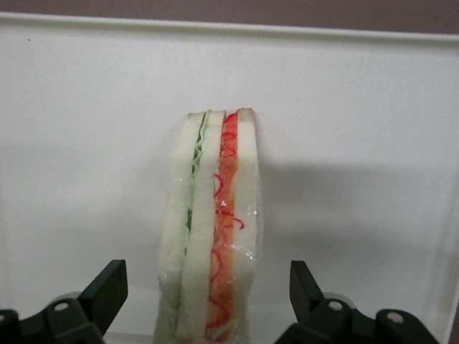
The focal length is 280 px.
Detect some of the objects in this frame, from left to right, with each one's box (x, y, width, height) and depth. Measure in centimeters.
1. white plastic tray: [0, 14, 459, 330], 19.7 cm
2. wrapped sandwich: [154, 109, 108, 235], 13.7 cm

